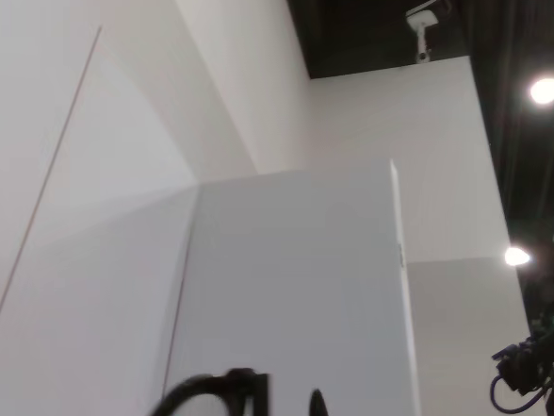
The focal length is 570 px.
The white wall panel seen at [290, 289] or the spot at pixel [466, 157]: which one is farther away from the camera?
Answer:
It's the spot at pixel [466, 157].
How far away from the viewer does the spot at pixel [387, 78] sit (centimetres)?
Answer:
268.7 centimetres.
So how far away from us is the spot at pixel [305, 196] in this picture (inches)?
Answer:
Somewhere near 43.0 inches.
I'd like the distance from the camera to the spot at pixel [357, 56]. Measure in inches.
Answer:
Its depth is about 107.7 inches.
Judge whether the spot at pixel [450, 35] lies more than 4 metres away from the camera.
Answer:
No
